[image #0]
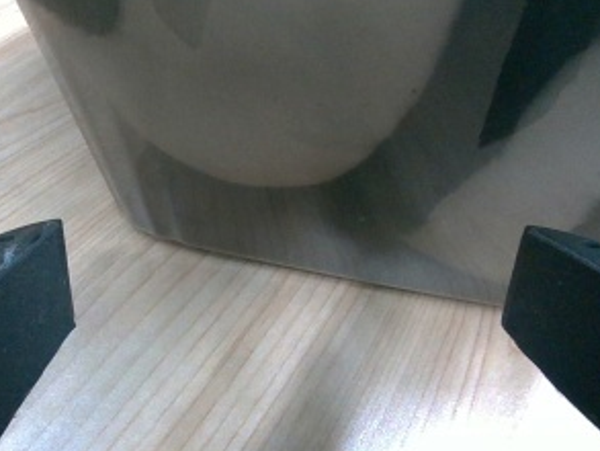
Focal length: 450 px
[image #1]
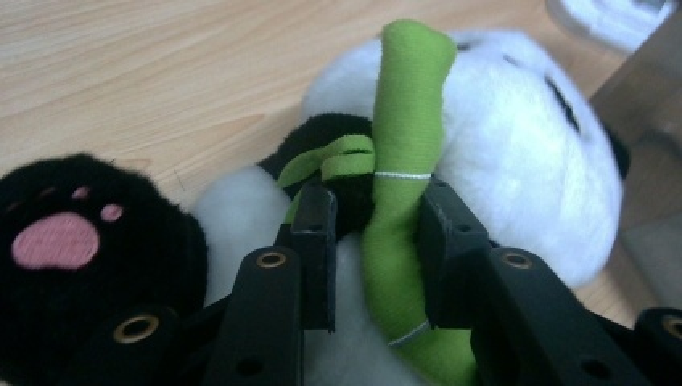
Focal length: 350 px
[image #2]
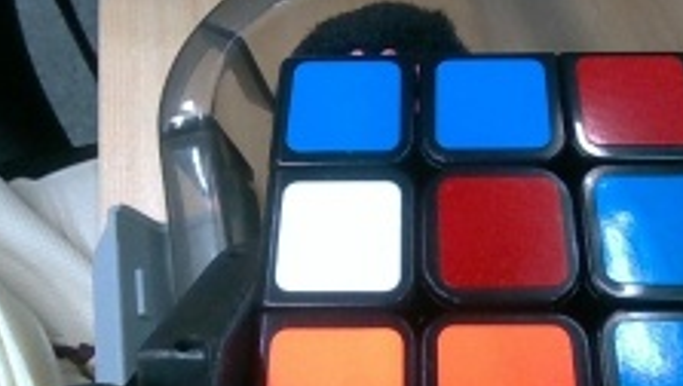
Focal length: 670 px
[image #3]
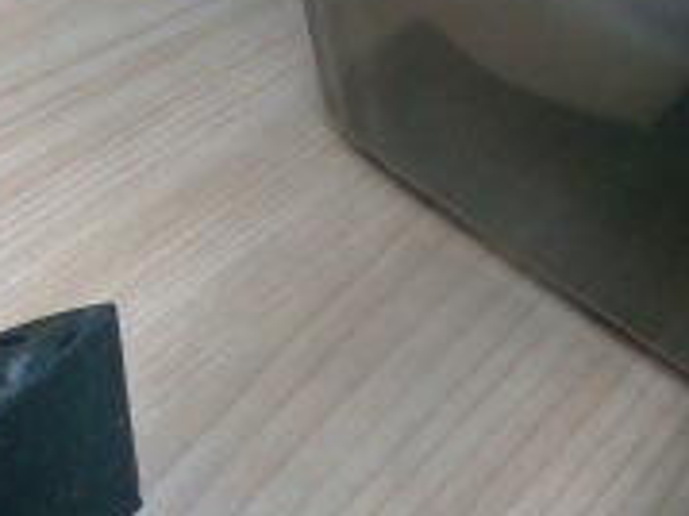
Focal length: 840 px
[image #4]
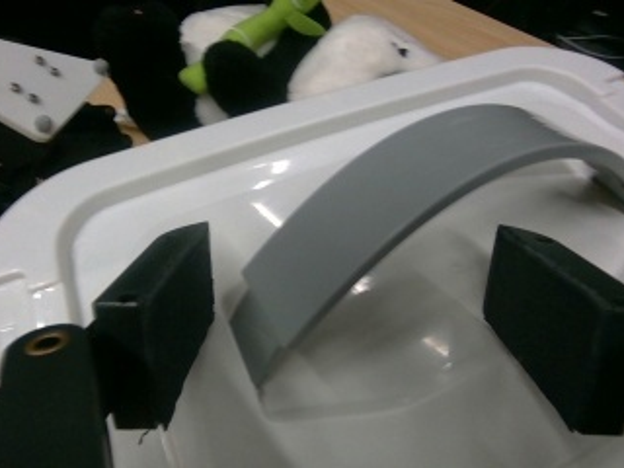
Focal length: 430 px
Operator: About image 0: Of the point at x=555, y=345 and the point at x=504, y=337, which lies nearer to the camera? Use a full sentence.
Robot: When the point at x=555, y=345 and the point at x=504, y=337 are compared by distance to the camera, the closer is the point at x=555, y=345.
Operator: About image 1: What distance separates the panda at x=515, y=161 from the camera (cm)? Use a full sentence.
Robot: Seen from the camera, the panda at x=515, y=161 lies at a depth of 13.0 centimeters.
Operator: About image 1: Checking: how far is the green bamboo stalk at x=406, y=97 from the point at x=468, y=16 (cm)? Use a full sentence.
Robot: The segment joining the green bamboo stalk at x=406, y=97 and the point at x=468, y=16 has a length of 25.4 centimeters.
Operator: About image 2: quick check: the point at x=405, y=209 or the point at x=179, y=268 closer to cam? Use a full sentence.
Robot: Measured from the camera, the closer of the point at x=405, y=209 and the point at x=179, y=268 is the point at x=405, y=209.
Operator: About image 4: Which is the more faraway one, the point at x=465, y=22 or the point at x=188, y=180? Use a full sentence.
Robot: Comparing the point at x=188, y=180 and the point at x=465, y=22, the more distant object is the point at x=465, y=22.
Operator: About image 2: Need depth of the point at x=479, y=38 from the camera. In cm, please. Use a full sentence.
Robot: Looking through the camera, the point at x=479, y=38 is about 15.2 centimeters away.
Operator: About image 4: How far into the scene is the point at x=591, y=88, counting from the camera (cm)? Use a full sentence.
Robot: By my estimate, the point at x=591, y=88 is 17.6 centimeters from the camera.
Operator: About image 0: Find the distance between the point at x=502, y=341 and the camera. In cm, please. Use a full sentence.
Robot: Looking through the camera, the point at x=502, y=341 is about 16.5 centimeters away.
